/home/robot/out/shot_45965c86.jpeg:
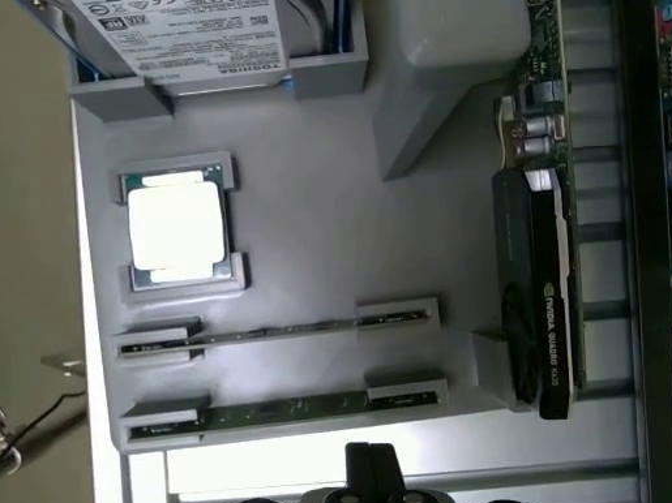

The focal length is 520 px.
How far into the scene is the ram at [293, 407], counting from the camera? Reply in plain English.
The camera is 23.2 cm from the ram at [293, 407].

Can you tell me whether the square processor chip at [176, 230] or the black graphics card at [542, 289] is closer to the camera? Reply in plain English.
The black graphics card sits closer.

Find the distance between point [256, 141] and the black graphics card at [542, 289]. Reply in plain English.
It comes to 14.8 cm.

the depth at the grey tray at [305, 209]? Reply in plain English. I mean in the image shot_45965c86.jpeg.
I'd estimate 25.0 cm.

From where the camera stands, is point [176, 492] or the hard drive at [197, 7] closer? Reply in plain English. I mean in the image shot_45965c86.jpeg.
That would be the hard drive at [197, 7].

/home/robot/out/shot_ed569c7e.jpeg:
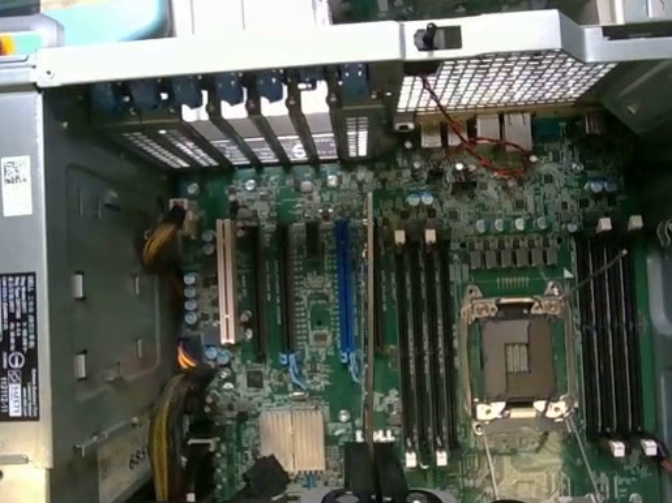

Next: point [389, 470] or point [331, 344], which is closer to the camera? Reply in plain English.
Going with point [389, 470].

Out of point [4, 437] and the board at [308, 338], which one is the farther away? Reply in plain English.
The more distant is the board at [308, 338].

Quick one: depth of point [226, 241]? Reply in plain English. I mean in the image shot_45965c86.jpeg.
Approximately 23.7 cm.

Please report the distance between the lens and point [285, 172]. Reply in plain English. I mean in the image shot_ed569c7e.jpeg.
36.9 cm from the camera.

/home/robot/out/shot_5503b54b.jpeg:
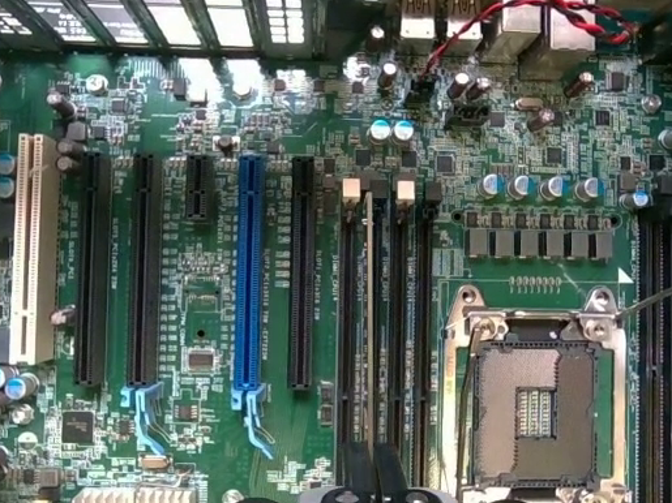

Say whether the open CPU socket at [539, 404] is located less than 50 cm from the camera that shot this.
Yes.

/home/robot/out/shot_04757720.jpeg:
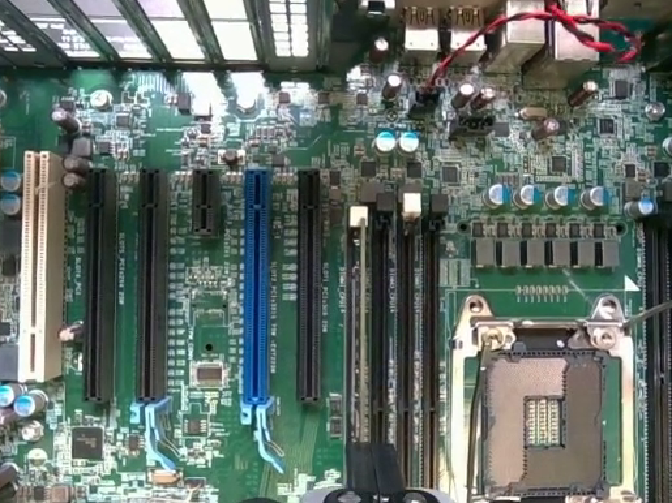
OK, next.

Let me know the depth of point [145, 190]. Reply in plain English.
Estimated at 19.6 cm.

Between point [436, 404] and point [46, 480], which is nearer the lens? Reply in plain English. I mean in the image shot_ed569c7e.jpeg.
Point [46, 480], I think.

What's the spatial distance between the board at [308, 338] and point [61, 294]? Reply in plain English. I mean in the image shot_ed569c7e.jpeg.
I'd say 17.3 cm.

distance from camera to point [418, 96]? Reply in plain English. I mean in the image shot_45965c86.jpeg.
I'd say 14.8 cm.

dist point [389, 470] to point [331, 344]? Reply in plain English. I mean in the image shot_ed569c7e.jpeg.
roughly 23.5 cm

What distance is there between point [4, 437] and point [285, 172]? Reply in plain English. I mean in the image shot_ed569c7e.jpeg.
Close to 23.1 cm.

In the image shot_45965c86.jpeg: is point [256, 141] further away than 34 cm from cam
No.

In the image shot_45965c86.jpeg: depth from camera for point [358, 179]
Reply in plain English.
25.1 cm.

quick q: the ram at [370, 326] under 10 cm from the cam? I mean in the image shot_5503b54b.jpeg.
No.

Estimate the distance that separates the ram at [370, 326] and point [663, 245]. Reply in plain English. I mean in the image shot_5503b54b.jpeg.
My estimate is 12.8 cm.

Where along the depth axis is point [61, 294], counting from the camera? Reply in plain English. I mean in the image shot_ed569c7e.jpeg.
The camera is 23.0 cm from point [61, 294].

